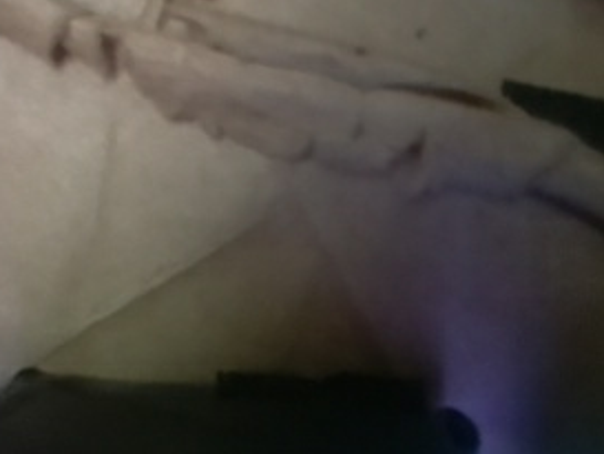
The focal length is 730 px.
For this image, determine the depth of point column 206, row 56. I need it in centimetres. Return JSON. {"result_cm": 6.7}
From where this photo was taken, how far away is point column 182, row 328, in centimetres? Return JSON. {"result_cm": 6.9}
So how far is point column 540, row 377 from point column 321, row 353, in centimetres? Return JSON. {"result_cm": 2.1}
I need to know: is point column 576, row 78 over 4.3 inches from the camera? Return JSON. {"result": false}
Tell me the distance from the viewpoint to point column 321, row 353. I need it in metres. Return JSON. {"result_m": 0.070}
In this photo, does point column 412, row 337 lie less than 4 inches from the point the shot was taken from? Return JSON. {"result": true}
